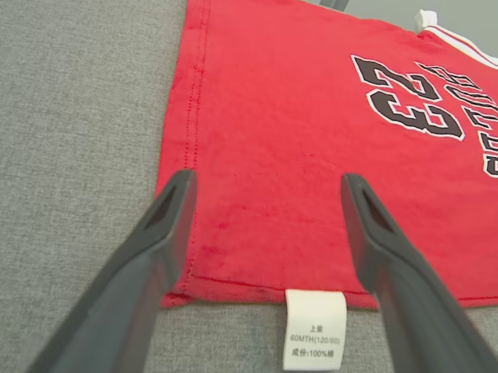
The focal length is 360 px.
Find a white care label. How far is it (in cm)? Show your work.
Pixel: (314, 337)
Edges: (313, 370), (316, 291)
Size in pixels = √((316 − 313)² + (370 − 291)²) = 79 px
True size ≈ 2.9 cm
Depth = focal length × true size / size in pixels = 360 × 2.9 / 79 = 13.2 cm
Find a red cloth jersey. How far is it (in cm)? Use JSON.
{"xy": [318, 94], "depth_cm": 25.0}
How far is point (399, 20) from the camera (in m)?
0.768
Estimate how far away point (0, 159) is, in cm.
15.4
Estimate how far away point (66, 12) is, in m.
0.233
